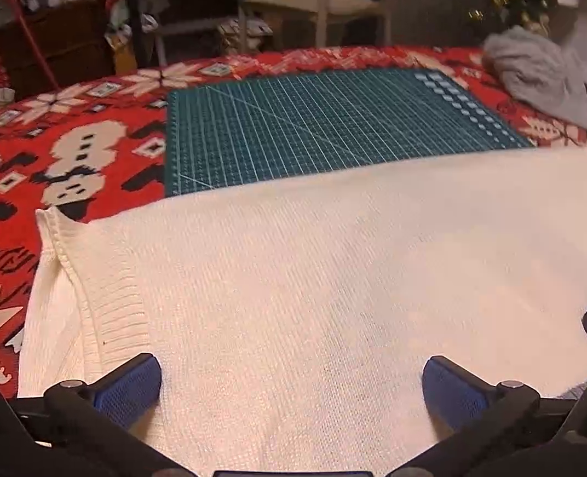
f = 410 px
### Distance, the green cutting mat near x=322, y=124 to the cream knitted sweater near x=339, y=266 (meters)?
0.169 metres.

### How far into the scene is the green cutting mat near x=322, y=124, counting from the camera (meters)?
0.320 metres.

### Estimate depth: the cream knitted sweater near x=339, y=266. Answer in meters.
0.188 metres.

### Find the depth of the spot at x=282, y=260. Answer in meters.
0.191 metres.

### From the camera, how far is the spot at x=335, y=328 (meters)?
0.164 metres.

### Distance of the spot at x=575, y=72 from the lens (meters)?
0.372 metres.

### distance from camera to the spot at x=82, y=419 (meters)?
0.074 metres.

### which is nearer, the spot at x=140, y=338 or the spot at x=106, y=257
The spot at x=140, y=338.

